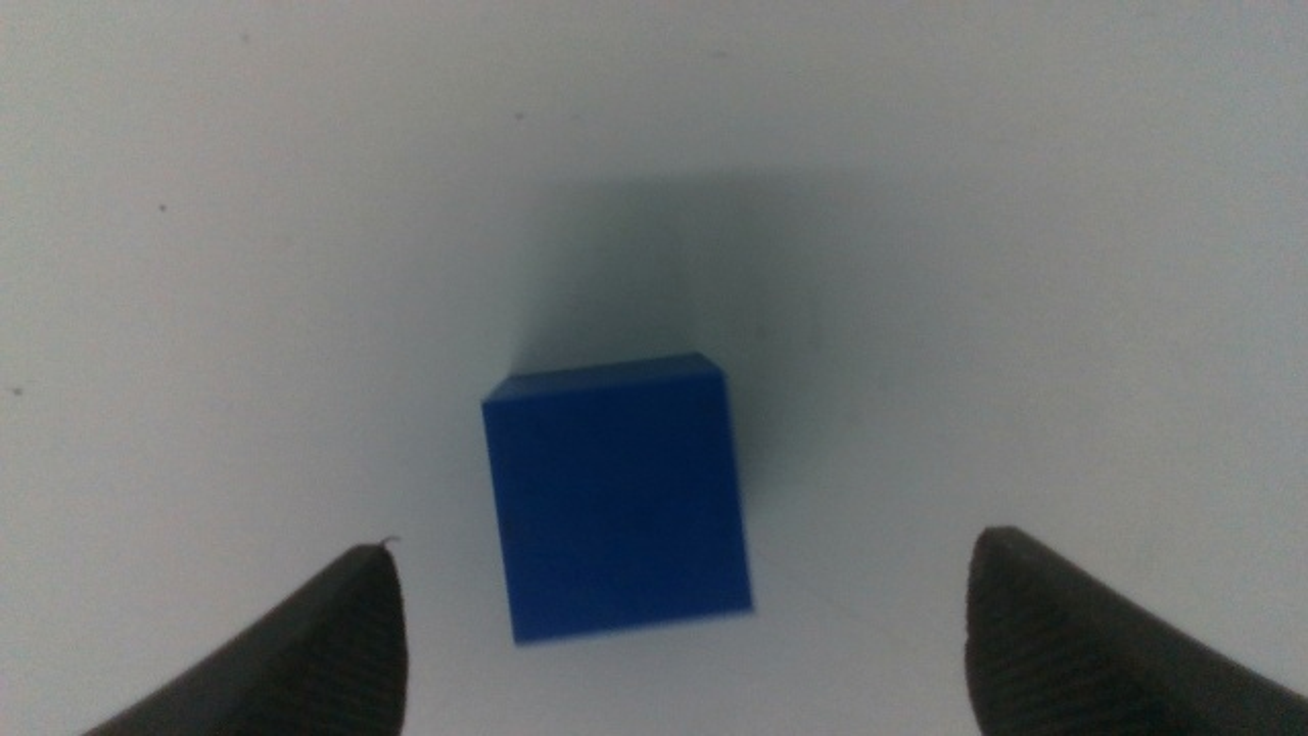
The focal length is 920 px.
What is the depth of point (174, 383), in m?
0.223
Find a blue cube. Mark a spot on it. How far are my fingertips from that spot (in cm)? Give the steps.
Where the fingertips would meet: at (683, 609), depth ≈ 11.9 cm
Blue cube: at (618, 497), depth ≈ 18.1 cm
Forward = object depth − fingertip depth = 18.1 − 11.9 = 6.2 cm
Right of the fingertips ≈ -1.1 cm
Down from the fingertips ≈ -0.6 cm
Total distance = √(forward² + right² + down²) = √(6.2² + (-1.1)² + (-0.6)²) = 6.3 cm
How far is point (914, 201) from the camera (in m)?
0.233
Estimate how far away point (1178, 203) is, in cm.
23.8
